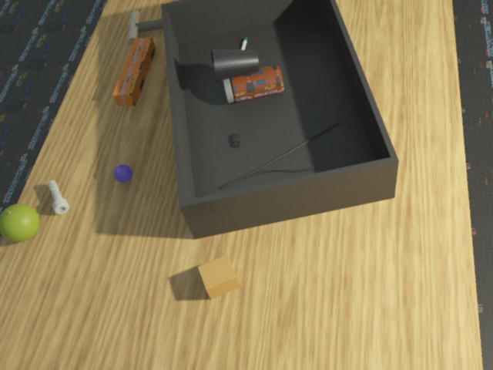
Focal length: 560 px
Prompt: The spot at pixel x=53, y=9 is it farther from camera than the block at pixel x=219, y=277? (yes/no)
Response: yes

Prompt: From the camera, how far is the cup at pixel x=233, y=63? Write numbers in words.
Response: one hundred twenty centimetres

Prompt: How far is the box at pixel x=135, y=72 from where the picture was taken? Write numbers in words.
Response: one hundred thirty-five centimetres

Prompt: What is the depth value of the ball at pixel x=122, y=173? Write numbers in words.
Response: one hundred eighteen centimetres

